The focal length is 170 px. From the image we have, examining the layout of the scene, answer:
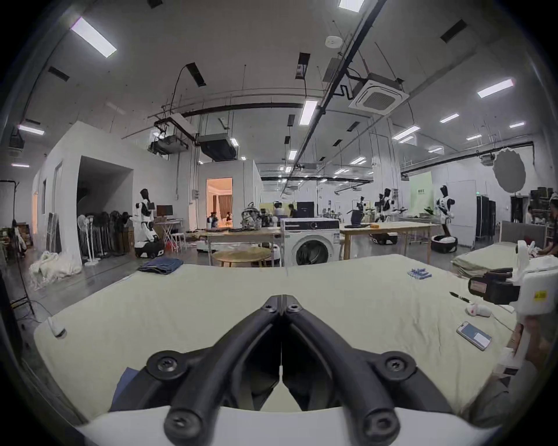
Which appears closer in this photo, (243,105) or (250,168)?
(243,105)

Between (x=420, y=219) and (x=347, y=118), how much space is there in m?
5.562

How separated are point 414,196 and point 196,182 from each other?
27.038ft

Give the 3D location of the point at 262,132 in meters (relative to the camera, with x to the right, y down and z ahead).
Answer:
(-0.908, -4.883, 8.034)

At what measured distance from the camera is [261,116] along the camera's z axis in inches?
256.92

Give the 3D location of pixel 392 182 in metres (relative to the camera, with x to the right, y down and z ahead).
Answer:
(4.894, -1.759, 5.930)

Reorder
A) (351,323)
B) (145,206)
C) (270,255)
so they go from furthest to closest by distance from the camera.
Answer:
1. (145,206)
2. (270,255)
3. (351,323)

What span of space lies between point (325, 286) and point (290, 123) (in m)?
8.261

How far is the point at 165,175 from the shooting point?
510.1cm

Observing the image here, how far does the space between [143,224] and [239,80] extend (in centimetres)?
515.6

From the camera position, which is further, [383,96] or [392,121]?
[392,121]

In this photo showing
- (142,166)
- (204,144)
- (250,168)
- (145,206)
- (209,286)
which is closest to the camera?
(209,286)

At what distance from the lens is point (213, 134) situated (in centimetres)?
483.4

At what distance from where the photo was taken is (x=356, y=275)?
2.930ft

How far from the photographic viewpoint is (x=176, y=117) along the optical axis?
308.7 centimetres

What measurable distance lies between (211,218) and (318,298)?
3.474 m

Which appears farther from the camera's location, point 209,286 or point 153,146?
point 153,146

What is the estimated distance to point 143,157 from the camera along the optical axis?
3.857 metres

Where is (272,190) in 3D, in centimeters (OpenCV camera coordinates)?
(-37.1, -185.3, 902.2)

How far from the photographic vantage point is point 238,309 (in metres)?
0.594

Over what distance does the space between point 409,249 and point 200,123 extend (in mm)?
8090

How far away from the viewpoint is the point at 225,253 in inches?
80.19

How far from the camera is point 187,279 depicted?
828 millimetres
